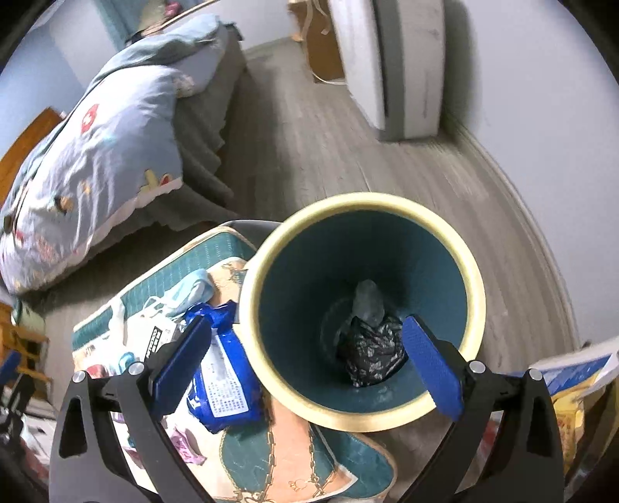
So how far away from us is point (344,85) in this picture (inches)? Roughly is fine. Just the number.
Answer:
38
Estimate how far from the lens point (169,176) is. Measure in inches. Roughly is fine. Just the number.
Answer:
14
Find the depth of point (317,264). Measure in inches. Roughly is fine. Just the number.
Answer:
14
